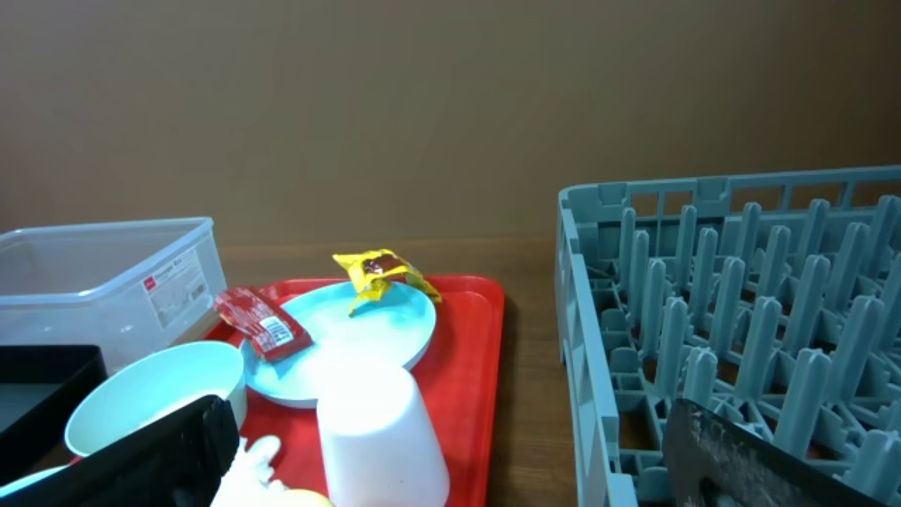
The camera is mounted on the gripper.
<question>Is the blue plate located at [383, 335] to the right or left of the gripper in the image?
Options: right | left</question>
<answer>left</answer>
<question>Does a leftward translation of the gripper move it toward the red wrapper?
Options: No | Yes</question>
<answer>Yes</answer>
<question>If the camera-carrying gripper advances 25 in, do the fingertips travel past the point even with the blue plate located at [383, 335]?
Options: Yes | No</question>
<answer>Yes</answer>
